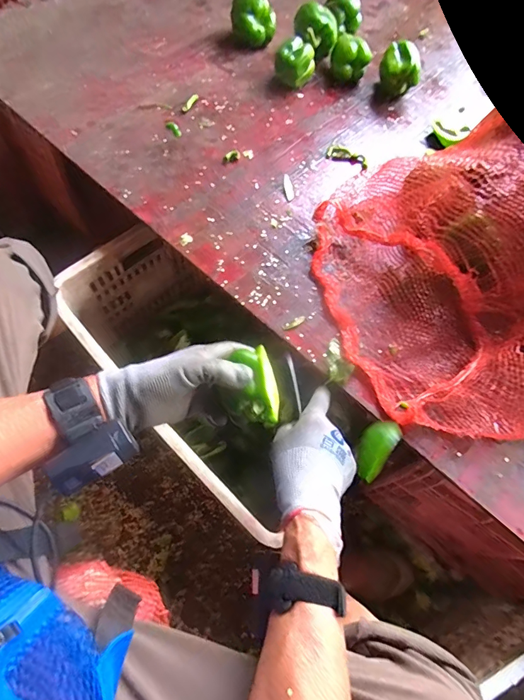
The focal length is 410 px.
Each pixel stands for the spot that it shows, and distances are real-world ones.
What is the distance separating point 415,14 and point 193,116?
23.31 inches

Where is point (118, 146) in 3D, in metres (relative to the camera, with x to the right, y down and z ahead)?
(-0.233, -0.330, 0.671)

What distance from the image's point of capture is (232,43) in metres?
0.80

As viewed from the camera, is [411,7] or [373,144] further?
[411,7]

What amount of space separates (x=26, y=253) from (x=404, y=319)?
0.52m

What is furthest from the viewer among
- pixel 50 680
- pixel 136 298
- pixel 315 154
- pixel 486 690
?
pixel 136 298

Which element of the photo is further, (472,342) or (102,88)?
(102,88)

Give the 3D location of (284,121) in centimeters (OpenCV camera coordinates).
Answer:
(4.1, -40.3, 72.9)

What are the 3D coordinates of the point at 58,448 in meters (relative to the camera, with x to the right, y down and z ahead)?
(-0.174, 0.084, 0.352)

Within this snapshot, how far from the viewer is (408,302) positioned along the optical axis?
552 millimetres

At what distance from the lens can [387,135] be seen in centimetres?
72.9

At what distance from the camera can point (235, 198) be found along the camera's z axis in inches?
25.32

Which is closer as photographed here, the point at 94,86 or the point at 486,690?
the point at 486,690

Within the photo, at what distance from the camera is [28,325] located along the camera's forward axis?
51.5 centimetres

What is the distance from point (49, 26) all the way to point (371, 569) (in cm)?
117.7

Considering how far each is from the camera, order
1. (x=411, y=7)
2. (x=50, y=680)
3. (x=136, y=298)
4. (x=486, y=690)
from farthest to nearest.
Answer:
1. (x=411, y=7)
2. (x=136, y=298)
3. (x=486, y=690)
4. (x=50, y=680)

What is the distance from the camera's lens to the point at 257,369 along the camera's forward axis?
0.41 m

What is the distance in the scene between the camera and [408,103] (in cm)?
76.8

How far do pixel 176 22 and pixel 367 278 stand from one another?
0.68 meters

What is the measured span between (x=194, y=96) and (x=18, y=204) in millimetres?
442

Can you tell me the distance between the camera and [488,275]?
50.6cm

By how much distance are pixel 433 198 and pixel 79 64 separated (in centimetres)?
66.9

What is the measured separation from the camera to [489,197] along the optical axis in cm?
50.1
